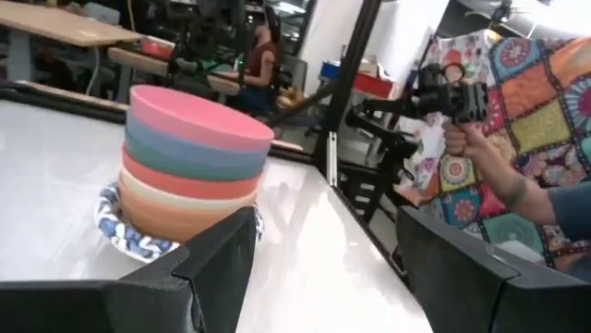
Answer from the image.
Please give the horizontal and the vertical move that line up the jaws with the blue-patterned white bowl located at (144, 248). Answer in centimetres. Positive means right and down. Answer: (-15.3, 10.7)
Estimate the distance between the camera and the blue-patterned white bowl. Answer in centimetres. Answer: 27.5
